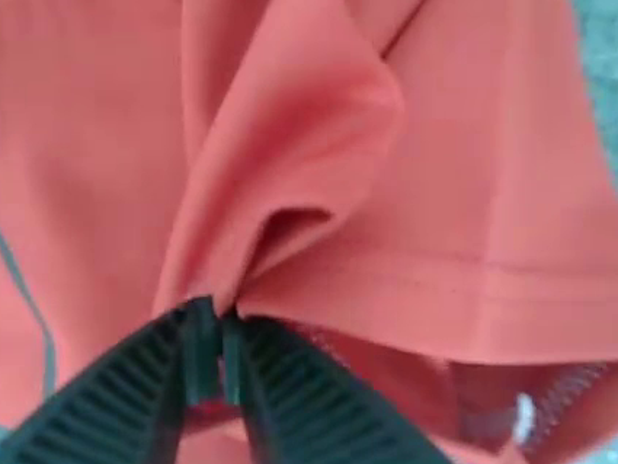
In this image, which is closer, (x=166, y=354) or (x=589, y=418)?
(x=166, y=354)

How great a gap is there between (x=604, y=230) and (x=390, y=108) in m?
0.05

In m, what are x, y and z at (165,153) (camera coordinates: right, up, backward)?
(-0.029, 0.016, -0.131)

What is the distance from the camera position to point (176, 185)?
13.2 cm

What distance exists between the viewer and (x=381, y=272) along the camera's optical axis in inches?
4.90

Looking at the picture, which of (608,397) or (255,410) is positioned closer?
(255,410)

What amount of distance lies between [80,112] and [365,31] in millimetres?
58

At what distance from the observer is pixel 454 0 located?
12.4 centimetres

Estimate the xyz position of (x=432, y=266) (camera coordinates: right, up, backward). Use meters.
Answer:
(0.023, -0.006, -0.124)

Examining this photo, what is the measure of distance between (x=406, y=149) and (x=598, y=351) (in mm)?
49

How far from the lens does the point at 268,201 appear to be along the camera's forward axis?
0.392 feet

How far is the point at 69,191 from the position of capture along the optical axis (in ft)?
0.42

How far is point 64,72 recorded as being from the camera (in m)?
0.13

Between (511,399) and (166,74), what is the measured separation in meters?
0.09

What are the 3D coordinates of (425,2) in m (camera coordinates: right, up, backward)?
(0.022, 0.043, -0.125)

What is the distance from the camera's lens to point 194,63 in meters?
0.12

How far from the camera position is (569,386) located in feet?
0.44

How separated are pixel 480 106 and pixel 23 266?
9.5 centimetres

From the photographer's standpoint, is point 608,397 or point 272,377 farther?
point 608,397

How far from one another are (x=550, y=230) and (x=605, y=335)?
0.02 m

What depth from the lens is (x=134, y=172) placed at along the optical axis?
0.13m
